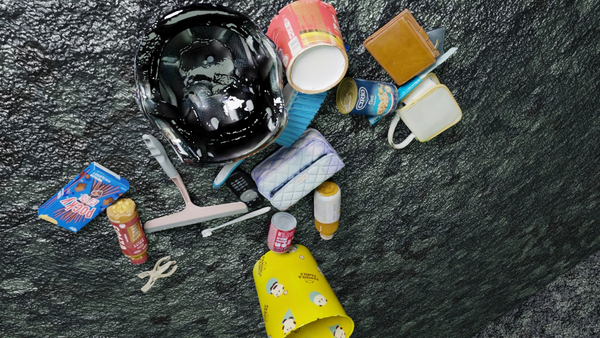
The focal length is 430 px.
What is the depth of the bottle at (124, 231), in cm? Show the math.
Edges: (117, 200), (143, 262)
Actual size ≈ 14.8 cm
Apparent size = √((143 − 117)² + (262 − 200)²) = 67 px
Depth = focal length × actual size ÷ apparent size = 430 × 14.8 ÷ 67 = 95.0 cm
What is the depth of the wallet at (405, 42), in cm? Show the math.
Edges: (384, 25), (420, 72)
Actual size ≈ 11.9 cm
Apparent size = √((420 − 384)² + (72 − 25)²) = 59 px
Depth = focal length × actual size ÷ apparent size = 430 × 11.9 ÷ 59 = 86.7 cm
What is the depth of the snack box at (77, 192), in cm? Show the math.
Edges: (53, 223), (113, 172)
Actual size ≈ 15.7 cm
Apparent size = √((113 − 53)² + (223 − 172)²) = 79 px
Depth = focal length × actual size ÷ apparent size = 430 × 15.7 ÷ 79 = 85.5 cm
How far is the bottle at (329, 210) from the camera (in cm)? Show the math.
Edges: (327, 181), (327, 239)
Actual size ≈ 15.4 cm
Apparent size = 239 − 181 = 58 px
Depth = focal length × actual size ÷ apparent size = 430 × 15.4 ÷ 58 = 114.2 cm
